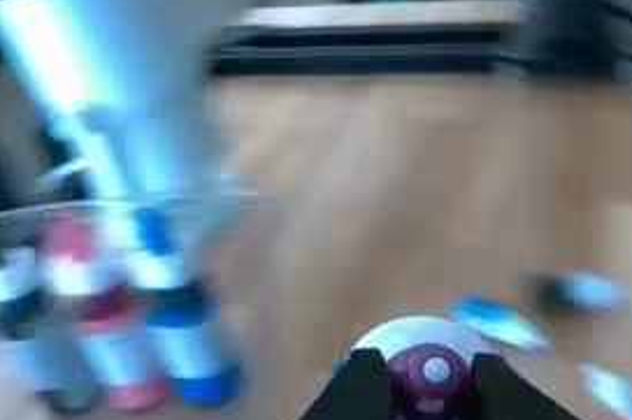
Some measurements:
To grasp the red-capped food coloring bottle seen at (82,272), what opening width is needed, in meters? Use a full sentence.
The estimated width of the red-capped food coloring bottle seen at (82,272) is 0.034 m.
Length of the red-capped food coloring bottle seen at (82,272), in meters? Use a full sentence.
Tip to tip, the red-capped food coloring bottle seen at (82,272) measures about 0.111 m.
Camera-to-red-capped food coloring bottle seen at (82,272) range, in meters? Use a full sentence.
Relative to the camera, the red-capped food coloring bottle seen at (82,272) sits at a depth of 0.363 m.
